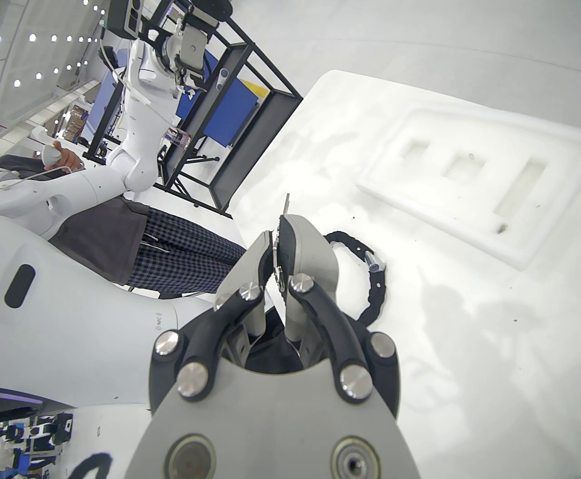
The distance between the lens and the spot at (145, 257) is 84.6 cm.
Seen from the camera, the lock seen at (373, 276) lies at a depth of 39.4 cm.
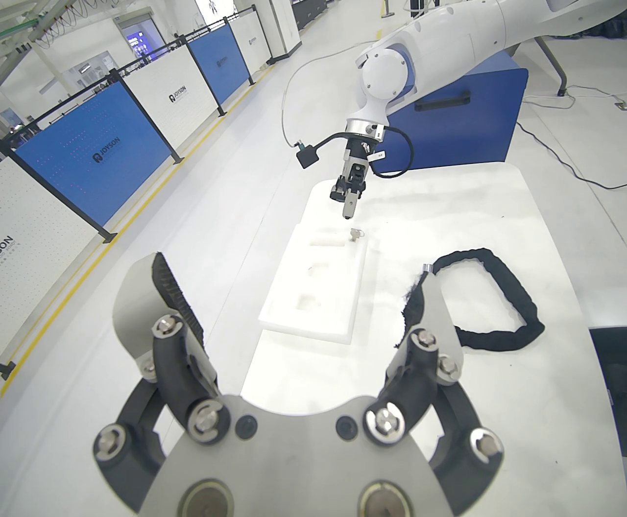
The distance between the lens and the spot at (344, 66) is 350.2 cm.
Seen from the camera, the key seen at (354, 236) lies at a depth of 58.6 cm.
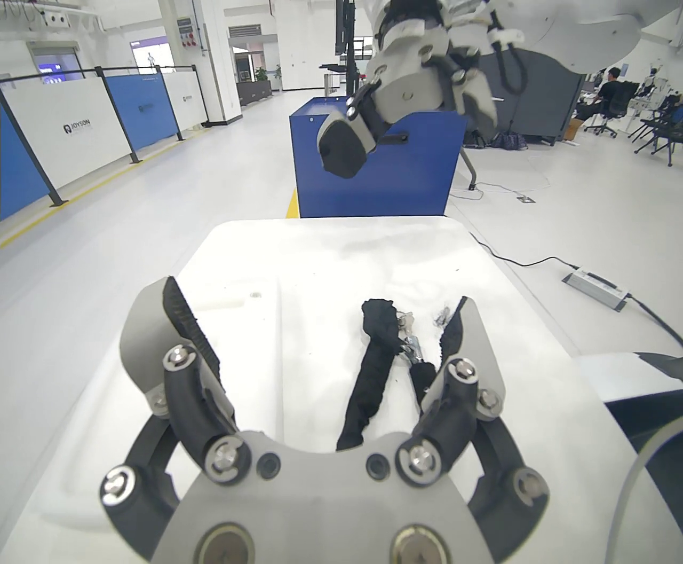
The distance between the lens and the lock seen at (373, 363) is 29.7 cm.
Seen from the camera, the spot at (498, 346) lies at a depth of 33.1 cm.
